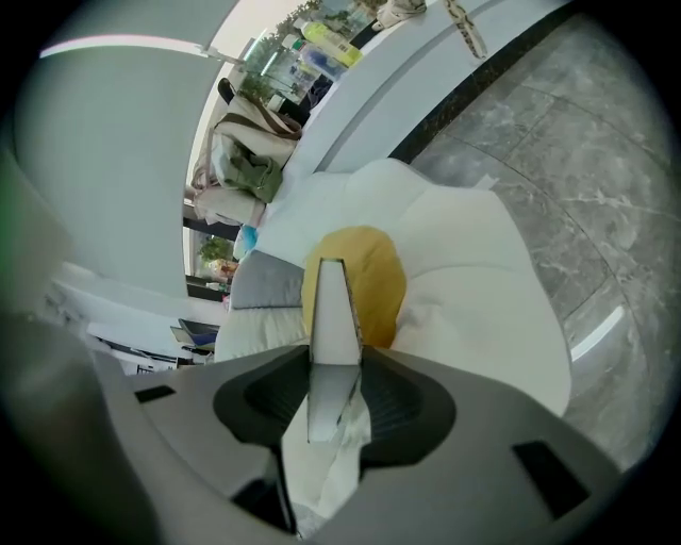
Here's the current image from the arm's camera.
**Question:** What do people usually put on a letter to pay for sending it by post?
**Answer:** A postage stamp

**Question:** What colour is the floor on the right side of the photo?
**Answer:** The floor is grey.

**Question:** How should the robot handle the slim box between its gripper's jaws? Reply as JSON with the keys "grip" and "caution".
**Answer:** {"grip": "hold it by its two opposite sides with light, even pressure", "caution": "avoid squeezing hard enough to crush it, and set it down gently"}

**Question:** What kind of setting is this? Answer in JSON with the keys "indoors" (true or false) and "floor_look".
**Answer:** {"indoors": true, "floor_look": "shiny tiles with a marble-like pattern"}

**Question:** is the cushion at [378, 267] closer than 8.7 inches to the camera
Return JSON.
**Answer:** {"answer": false}

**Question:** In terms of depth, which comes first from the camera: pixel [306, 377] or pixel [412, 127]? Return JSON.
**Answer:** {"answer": "pixel [306, 377]"}

